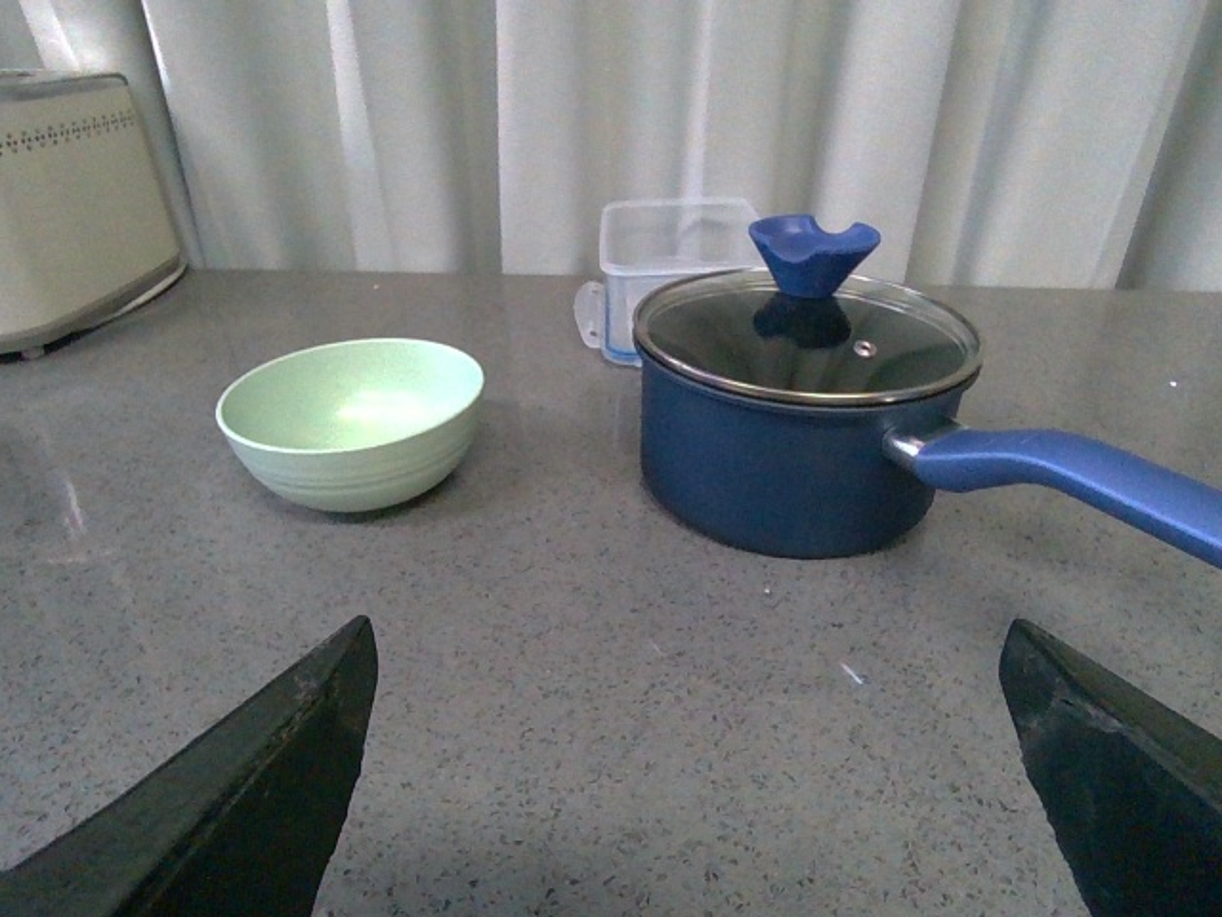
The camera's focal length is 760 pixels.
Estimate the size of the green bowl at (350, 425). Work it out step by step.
Physical span: about 12.4 cm
Edge pixels: (218, 425), (476, 425)
Apparent span = 476 - 218 = 258 px
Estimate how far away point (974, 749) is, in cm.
27.2
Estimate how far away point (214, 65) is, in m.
0.66
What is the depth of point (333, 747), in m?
0.09
